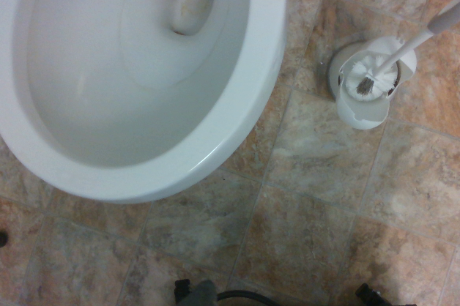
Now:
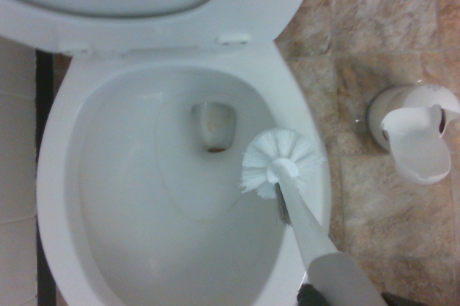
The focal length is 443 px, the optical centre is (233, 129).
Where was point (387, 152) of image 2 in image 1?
[334, 99]
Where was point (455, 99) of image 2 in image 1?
[415, 57]
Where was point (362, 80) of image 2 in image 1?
[340, 26]
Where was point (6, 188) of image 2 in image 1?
out of view
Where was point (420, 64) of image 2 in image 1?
[396, 30]
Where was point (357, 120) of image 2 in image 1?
[321, 62]
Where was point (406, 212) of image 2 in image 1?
[330, 159]
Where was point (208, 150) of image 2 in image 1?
[173, 30]
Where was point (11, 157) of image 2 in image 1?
out of view
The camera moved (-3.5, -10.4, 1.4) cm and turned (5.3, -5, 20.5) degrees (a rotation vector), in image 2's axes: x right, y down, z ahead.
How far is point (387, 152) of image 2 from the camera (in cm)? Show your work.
In image 1: (334, 99)
Lens distortion: small
Corrected for the turn = (334, 99) rotated by (-5.3, 5, -20.5) degrees = (364, 98)
Disparity in y = 98 - 152 = -54 px
Pixels from centre = 98 - 129 = -31 px
Depth = (focal length · move down - pixels from centre · move ahead) / disparity = (443 · (-10.4) - (-31) · 1.4) / (-54) = (-4607.2 - (-43.4)) / (-54) = -4563.8 / (-54) = 84.5 cm
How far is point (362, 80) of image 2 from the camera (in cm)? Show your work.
In image 1: (340, 26)
Lens distortion: small
Corrected for the turn = (340, 26) rotated by (-5.3, 5, -20.5) degrees = (342, 28)
Disparity in y = 28 - 80 = -52 px
Pixels from centre = 28 - 129 = -101 px
Depth = (focal length · move down - pixels from centre · move ahead) / disparity = (443 · (-10.4) - (-101) · 1.4) / (-52) = (-4607.2 - (-141.4)) / (-52) = -4465.8 / (-52) = 85.9 cm
